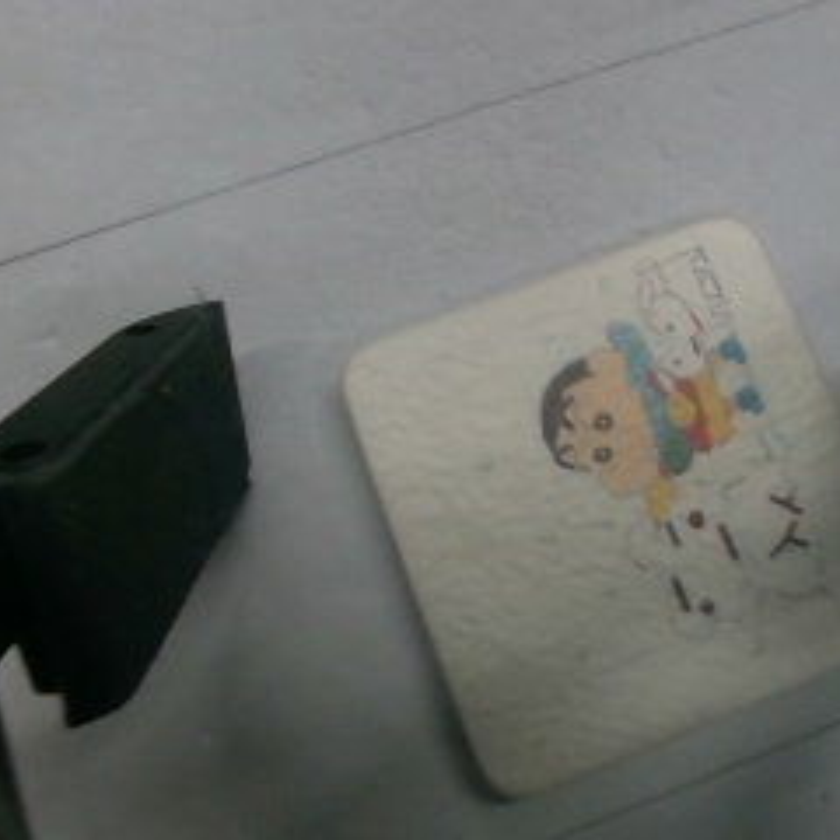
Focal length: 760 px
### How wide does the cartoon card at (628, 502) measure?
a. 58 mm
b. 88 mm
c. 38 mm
a

